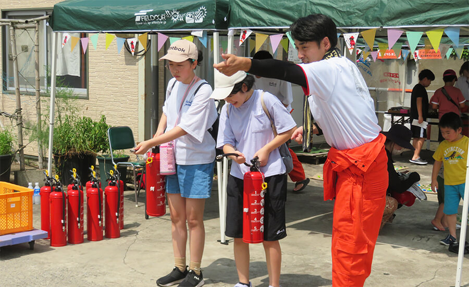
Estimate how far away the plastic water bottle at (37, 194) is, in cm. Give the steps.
Opposite edges: (36, 182), (36, 204)
Real span ≈ 30.9 cm
Span in pixels = 204 - 182 = 22 px
Focal length ≈ 560 px
Depth = focal length × real span / span in pixels = 560 × 30.9 / 22 = 786.5 cm
